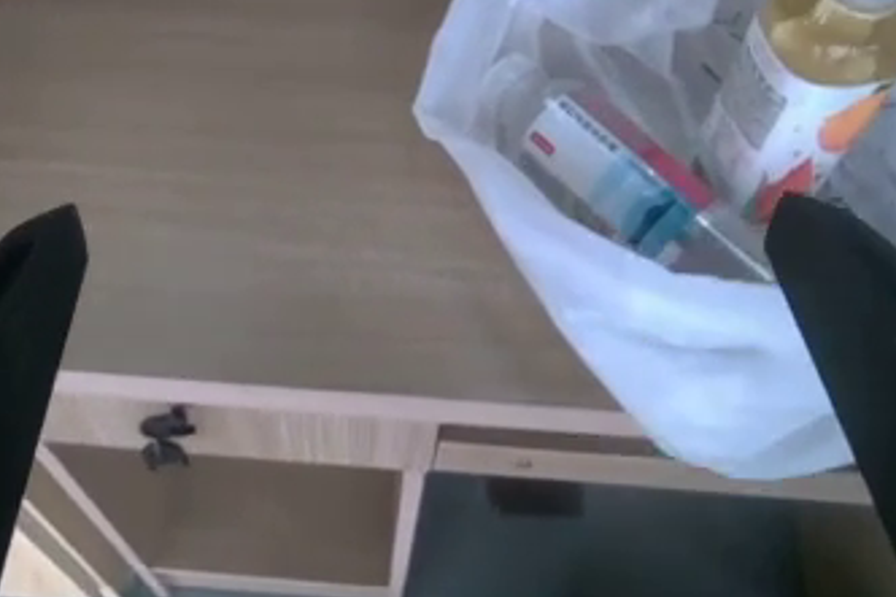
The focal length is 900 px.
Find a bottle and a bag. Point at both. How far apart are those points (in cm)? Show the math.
Bottle: at (835, 33), depth ~ 39.8 cm
Bag: at (613, 4), depth ~ 55.8 cm
Offset across the image ~ 7.8 cm
Depth offset = 55.8 - 39.8 = 16.0 cm
Distance = sqrt(offset across the image**2 + depth offset**2) = sqrt(7.8**2 + 16.0**2) = 17.8 cm
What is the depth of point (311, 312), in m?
0.47
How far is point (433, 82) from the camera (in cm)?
50.3
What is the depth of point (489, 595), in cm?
108.6
